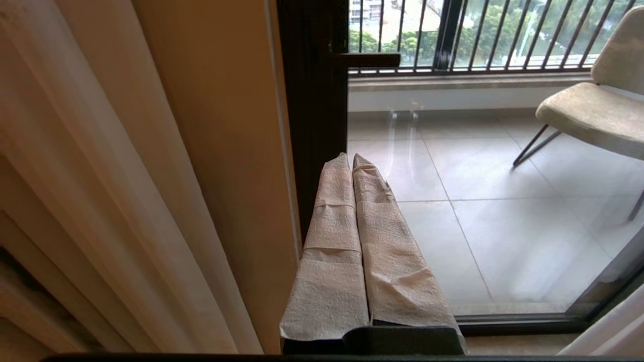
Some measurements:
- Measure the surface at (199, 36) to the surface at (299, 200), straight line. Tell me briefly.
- ~347 mm
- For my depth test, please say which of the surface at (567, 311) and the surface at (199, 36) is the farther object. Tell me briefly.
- The surface at (567, 311) is deeper.
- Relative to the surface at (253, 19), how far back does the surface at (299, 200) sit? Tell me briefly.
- Something like 271 mm.
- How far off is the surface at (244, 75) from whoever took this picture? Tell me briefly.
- 414 mm or so.
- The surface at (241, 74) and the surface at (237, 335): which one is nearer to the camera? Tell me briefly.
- The closer one is the surface at (241, 74).
